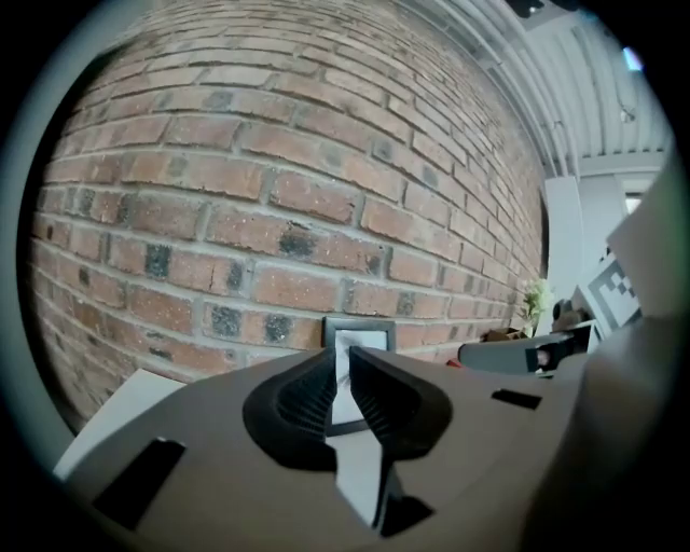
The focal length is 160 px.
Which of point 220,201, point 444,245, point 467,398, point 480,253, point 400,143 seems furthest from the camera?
point 480,253

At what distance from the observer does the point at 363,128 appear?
194mm

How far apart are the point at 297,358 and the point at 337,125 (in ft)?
0.904

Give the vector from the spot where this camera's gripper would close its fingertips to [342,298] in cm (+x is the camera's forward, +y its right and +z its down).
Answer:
(10.4, -0.9, -2.0)

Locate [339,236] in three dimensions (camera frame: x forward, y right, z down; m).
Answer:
(0.203, -0.005, -0.046)

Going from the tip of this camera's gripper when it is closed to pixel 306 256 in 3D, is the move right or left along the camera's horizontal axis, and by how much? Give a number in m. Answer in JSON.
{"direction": "left", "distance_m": 0.051}

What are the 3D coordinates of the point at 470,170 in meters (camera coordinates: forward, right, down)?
(0.289, 0.304, -0.244)

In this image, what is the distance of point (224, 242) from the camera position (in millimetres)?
158

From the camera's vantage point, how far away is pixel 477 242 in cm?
31.4

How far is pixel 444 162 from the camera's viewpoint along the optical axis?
0.256 meters

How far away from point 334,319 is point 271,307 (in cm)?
8.0

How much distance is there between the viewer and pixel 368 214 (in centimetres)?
21.3

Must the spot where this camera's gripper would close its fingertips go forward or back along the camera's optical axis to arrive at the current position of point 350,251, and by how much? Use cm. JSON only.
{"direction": "forward", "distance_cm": 10.0}

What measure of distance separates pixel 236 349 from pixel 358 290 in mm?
178

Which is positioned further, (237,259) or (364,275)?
(364,275)

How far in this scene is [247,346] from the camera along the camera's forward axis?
177 millimetres

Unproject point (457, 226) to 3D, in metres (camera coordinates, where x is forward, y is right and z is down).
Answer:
(0.282, 0.232, -0.093)

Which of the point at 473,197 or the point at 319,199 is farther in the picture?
the point at 473,197

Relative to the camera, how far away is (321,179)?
0.186m

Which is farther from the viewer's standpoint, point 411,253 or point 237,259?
point 411,253

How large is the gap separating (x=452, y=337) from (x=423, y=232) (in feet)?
0.835

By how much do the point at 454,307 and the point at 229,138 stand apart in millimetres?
476

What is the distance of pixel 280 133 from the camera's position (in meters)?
0.160

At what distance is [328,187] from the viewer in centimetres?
19.0

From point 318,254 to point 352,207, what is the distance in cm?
7.6

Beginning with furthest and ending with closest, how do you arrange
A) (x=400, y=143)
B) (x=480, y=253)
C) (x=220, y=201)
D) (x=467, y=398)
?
(x=480, y=253) → (x=400, y=143) → (x=220, y=201) → (x=467, y=398)

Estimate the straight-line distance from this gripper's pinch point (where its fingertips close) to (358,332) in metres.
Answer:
0.102
